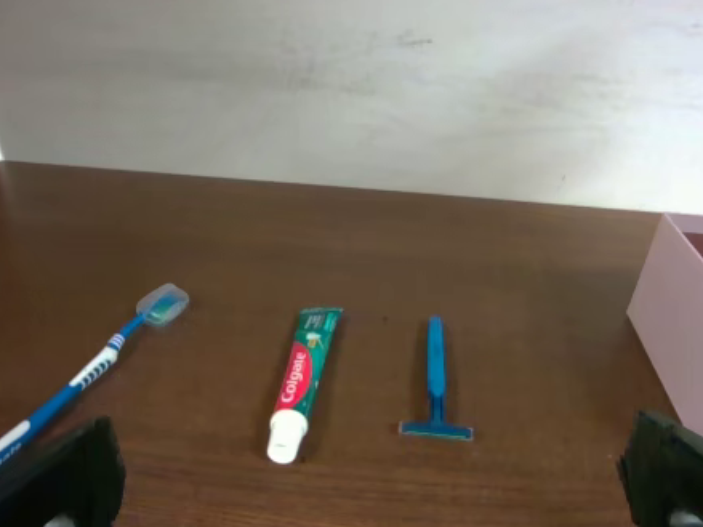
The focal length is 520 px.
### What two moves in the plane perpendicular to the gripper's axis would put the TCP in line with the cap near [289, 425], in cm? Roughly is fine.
left: 5 centimeters, then down: 14 centimeters

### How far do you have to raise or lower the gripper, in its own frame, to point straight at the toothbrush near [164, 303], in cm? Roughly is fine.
down: 13 centimeters

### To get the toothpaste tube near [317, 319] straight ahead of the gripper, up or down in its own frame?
down

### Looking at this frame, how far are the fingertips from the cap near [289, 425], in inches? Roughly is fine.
approx. 8 inches

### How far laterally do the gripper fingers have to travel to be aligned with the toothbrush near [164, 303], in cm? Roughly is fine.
left: 16 centimeters

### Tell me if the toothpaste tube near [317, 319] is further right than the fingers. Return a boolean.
false

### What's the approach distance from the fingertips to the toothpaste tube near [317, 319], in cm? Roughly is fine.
approx. 25 centimeters

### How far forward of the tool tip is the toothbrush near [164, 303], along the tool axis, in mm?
approx. 265 millimeters

